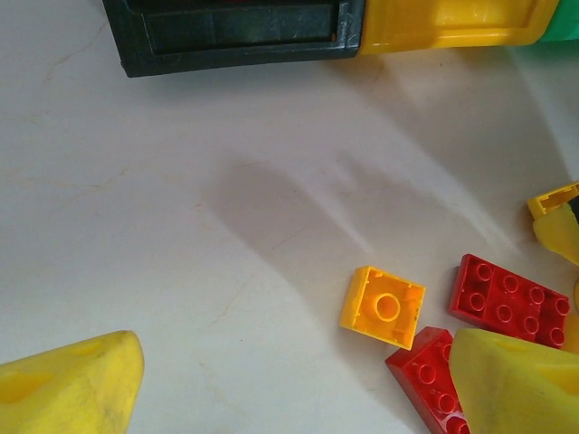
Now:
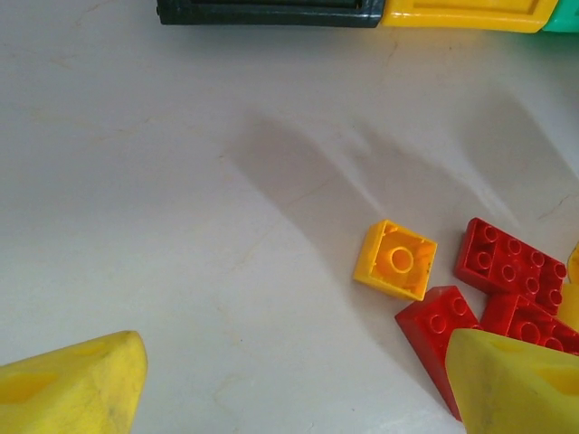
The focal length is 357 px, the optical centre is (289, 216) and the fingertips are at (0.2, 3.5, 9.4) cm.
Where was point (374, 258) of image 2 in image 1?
[357, 308]
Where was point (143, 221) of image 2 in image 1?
[121, 279]
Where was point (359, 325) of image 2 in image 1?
[347, 372]
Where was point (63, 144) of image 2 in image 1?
[40, 206]
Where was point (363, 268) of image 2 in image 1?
[347, 318]
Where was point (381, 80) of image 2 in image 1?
[366, 107]
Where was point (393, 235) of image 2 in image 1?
[377, 281]
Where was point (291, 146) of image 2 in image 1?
[272, 187]
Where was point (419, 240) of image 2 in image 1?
[405, 284]
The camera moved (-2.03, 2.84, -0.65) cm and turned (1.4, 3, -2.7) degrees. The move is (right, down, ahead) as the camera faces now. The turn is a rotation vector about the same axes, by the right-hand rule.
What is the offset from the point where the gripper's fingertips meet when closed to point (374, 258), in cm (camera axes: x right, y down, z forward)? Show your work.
Same point in image 1: (357, 308)
Lens distortion: small
With the camera's turn undone = (357, 308) rotated by (-1.4, -3, 2.7) degrees = (334, 319)
Parallax in y = 319 - 258 = 61 px
Pixels from centre = 319 - 216 = 103 px
Depth = (focal length * move down - pixels from centre * move ahead) / parallax = (357 * 2.84 - 103 * (-0.65)) / 61 = (1013.88 - (-66.95)) / 61 = 1080.83 / 61 = 17.7 cm
Right of the camera = (x - centre x) * depth / focal length = (374 - 289) * 17.7 / 357 = 4.2 cm
Down from the camera = (y - centre y) * depth / focal length = (258 - 216) * 17.7 / 357 = 2.1 cm
From the fingertips = (right, down, depth) - fingertips = (4.2, 2.1, 17.7) - (0.2, 3.5, 9.4) = (4.0, -1.4, 8.3) cm
Between the fingers? no
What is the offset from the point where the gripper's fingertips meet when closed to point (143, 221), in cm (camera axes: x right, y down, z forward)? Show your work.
Same point in image 1: (121, 279)
Lens distortion: small
With the camera's turn undone = (121, 279) rotated by (-1.4, -3, 2.7) degrees = (94, 281)
Parallax in y = 281 - 221 = 60 px
Pixels from centre = 281 - 216 = 65 px
Depth = (focal length * move down - pixels from centre * move ahead) / parallax = (357 * 2.84 - 65 * (-0.65)) / 60 = (1013.88 - (-42.25)) / 60 = 1056.13 / 60 = 17.6 cm
Right of the camera = (x - centre x) * depth / focal length = (143 - 289) * 17.6 / 357 = -7.2 cm
Down from the camera = (y - centre y) * depth / focal length = (221 - 216) * 17.6 / 357 = 0.2 cm
From the fingertips = (right, down, depth) - fingertips = (-7.2, 0.2, 17.6) - (0.2, 3.5, 9.4) = (-7.4, -3.3, 8.2) cm
Between the fingers? no
